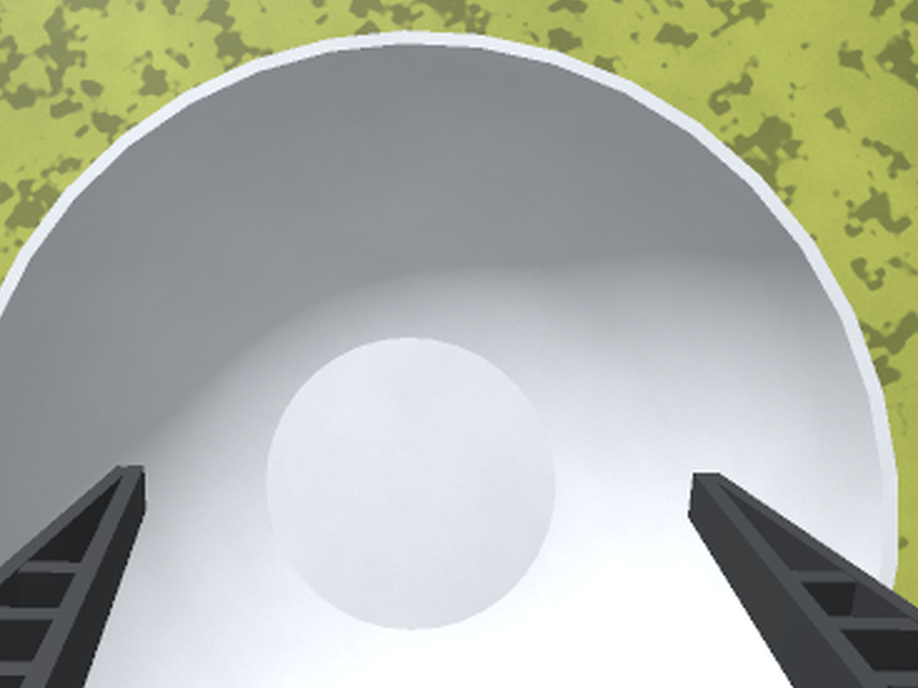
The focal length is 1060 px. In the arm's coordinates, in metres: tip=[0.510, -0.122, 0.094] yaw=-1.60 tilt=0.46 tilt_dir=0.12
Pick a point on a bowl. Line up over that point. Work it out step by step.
Bowl: at (423, 486)
Going straight down, the gripper lands at: (414, 490)
Gap right in the image ≈ 0.003 m
Gap up in the image ≈ 0.001 m
Image right, in the arm's axes = (cos(yaw), sin(yaw)) = (cos(-1.60), sin(-1.60)) = (-0.029, -1.000)
Image up, in the arm's axes = (-sin(yaw), cos(yaw)) = (1.000, -0.029)
Move = gap right × image right + gap up × image up = 0.003 × (-0.029, -1.000) + 0.001 × (1.000, -0.029) = (0.001, -0.003) m
Target = tip + move = (0.510, -0.122) + (0.001, -0.003) = (0.511, -0.125) m
Length of the move = √(0.001² + (-0.003)²) = 0.003 m
Lined up before the move (within 0.02 m)? 0.003 < 0.02, so yes
